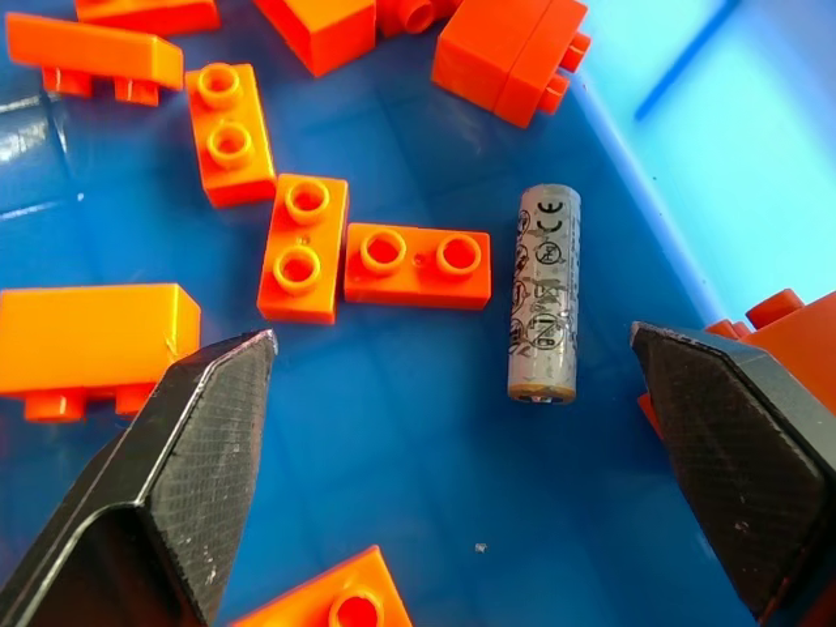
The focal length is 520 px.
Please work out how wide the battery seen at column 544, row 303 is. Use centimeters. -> 1.5 cm wide.
